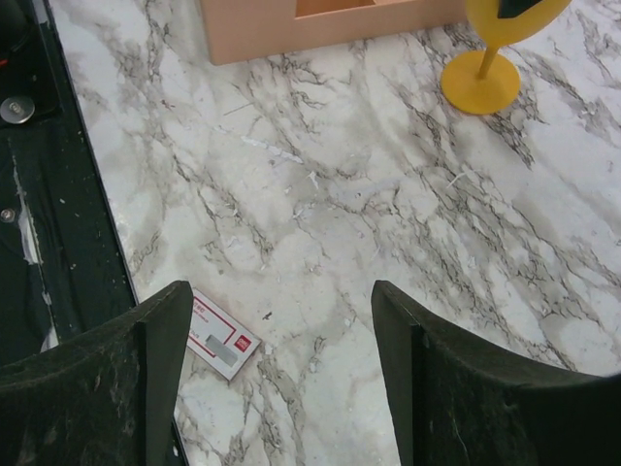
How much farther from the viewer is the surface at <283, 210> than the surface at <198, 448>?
0.065 m
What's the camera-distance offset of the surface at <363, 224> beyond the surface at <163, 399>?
0.260 m
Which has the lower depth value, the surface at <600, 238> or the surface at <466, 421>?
The surface at <466, 421>
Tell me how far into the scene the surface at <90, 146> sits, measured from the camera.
0.376 m
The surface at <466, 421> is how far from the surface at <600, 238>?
0.406 m
